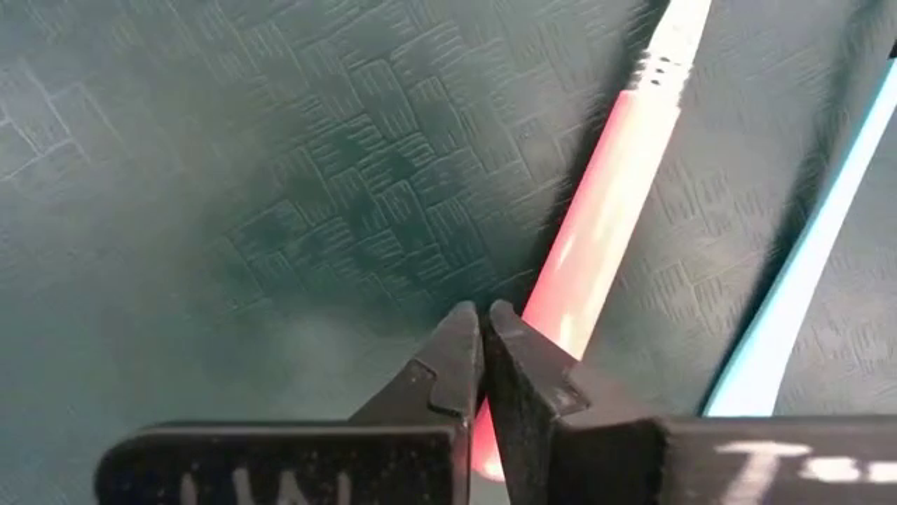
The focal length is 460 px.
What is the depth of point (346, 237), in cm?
10.9
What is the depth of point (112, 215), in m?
0.10
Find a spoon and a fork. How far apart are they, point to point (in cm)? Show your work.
Spoon: at (799, 293), depth: about 11.3 cm
Fork: at (603, 211), depth: about 10.4 cm
Difference across the image: about 5.6 cm
Depth difference = 11.3 - 10.4 = 0.9 cm
Total distance = sqrt(difference across the image^2 + depth difference^2) = sqrt(5.6^2 + 0.9^2) = 5.7 cm
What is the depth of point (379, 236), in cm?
10.9
